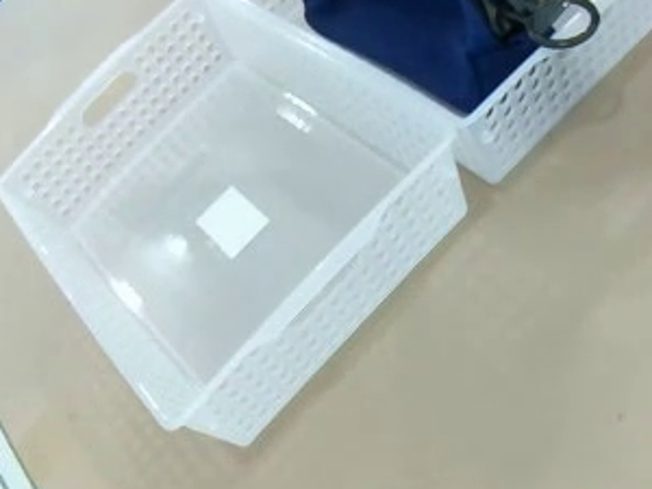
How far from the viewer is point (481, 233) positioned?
46.7 cm

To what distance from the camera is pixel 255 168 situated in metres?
0.557

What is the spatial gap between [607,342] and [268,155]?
0.271 meters

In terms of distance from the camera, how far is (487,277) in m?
0.451

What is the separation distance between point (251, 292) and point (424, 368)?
130 millimetres

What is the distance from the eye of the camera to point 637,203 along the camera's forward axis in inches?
16.98

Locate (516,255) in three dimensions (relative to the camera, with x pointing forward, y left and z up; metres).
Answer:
(0.450, -0.109, -0.005)

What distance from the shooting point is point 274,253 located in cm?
51.4

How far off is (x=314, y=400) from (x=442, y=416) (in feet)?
0.255

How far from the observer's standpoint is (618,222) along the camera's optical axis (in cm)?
43.1

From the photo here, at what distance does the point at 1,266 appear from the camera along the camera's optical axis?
64.9 cm

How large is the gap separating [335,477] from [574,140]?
249 mm

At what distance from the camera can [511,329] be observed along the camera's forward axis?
429 mm

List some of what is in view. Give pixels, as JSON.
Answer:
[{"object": "dark navy pouch", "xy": [409, 1]}]

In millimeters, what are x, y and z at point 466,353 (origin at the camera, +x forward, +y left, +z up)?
(432, -77, -60)
